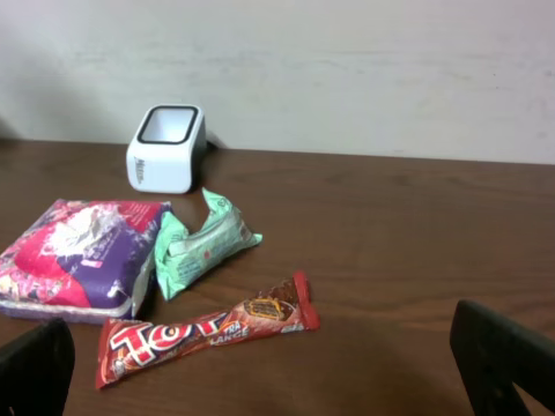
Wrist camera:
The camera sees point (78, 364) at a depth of 0.271m.
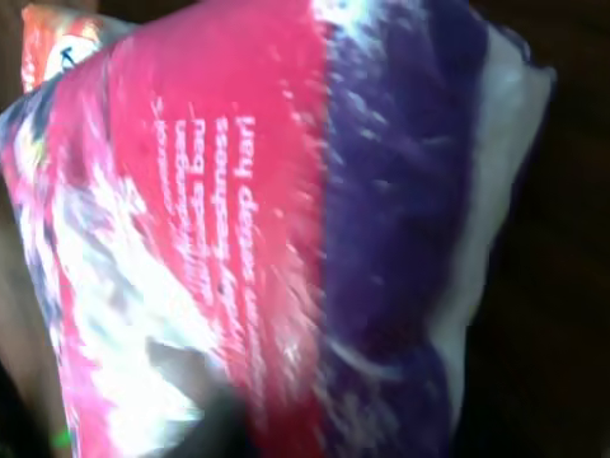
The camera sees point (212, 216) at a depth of 0.064m.
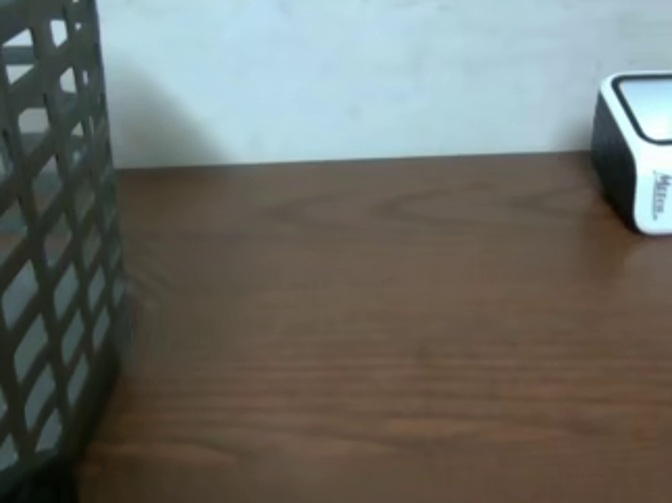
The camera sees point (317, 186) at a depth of 0.579m.
